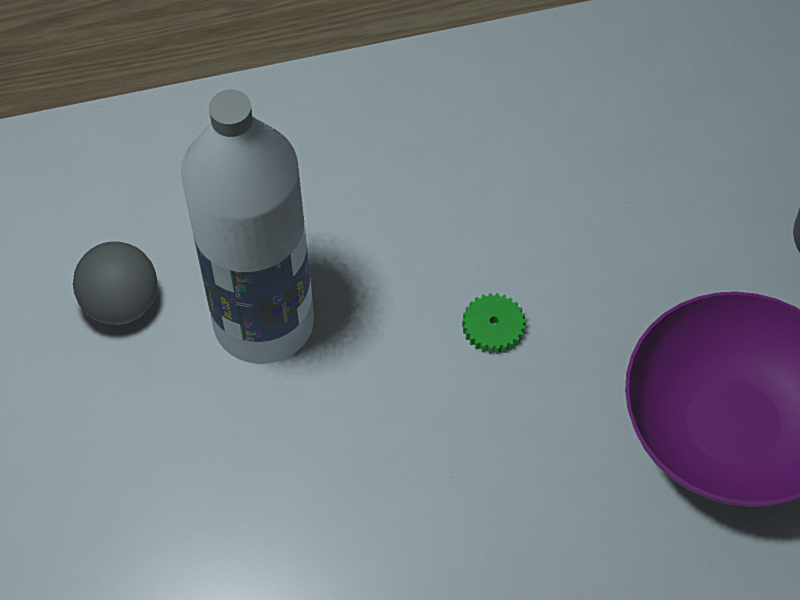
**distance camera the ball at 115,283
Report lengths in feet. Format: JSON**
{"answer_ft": 4.6}

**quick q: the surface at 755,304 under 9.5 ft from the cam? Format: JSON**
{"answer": true}

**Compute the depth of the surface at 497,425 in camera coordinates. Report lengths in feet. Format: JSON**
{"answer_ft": 4.6}

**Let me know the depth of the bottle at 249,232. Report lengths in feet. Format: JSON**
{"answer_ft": 4.1}

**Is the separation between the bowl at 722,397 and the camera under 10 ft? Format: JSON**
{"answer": true}

